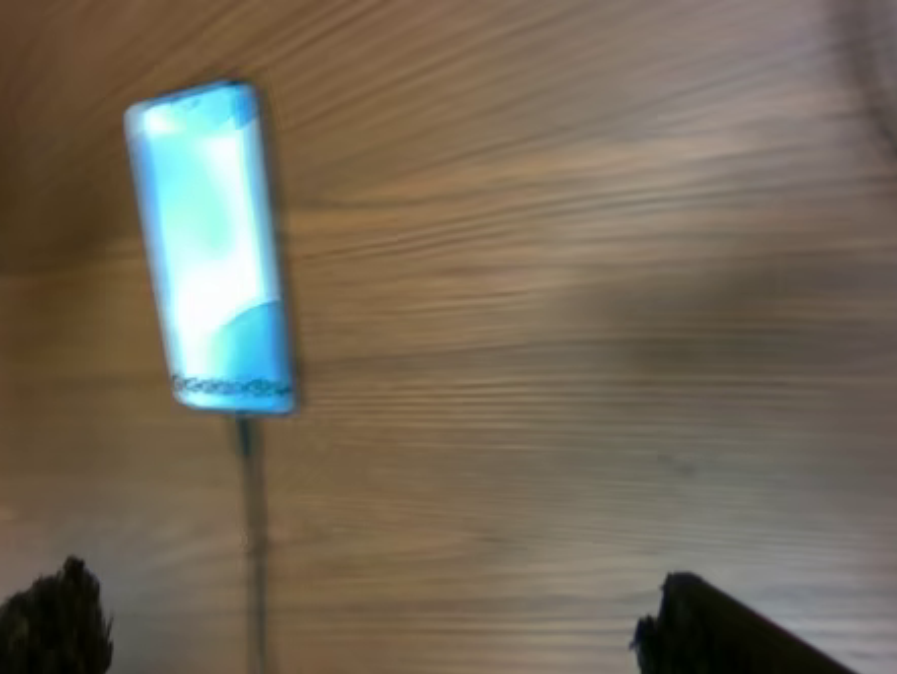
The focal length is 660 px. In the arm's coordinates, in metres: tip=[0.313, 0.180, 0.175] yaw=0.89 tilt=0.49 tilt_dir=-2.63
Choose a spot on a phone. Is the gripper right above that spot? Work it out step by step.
Phone: pixel (191, 128)
Spot straight below the gripper: (605, 346)
Error right in the image ~ -0.198 m
Error up in the image ~ 0.087 m
Image right, in the arm's axes = (cos(yaw), sin(yaw)) = (cos(0.89), sin(0.89)) = (0.629, 0.777)
Image up, in the arm's axes = (-sin(yaw), cos(yaw)) = (-0.777, 0.629)
Move = error right * image right + error up * image up = -0.198 * (0.629, 0.777) + 0.087 * (-0.777, 0.629) = (-0.192, -0.099) m
Goal = tip + move = (0.313, 0.180) + (-0.192, -0.099) = (0.121, 0.081) m
Distance to move = sqrt((-0.192)**2 + (-0.099)**2) = 0.216 m
Lined up (within 0.02 m)? 0.216 >= 0.02, so no
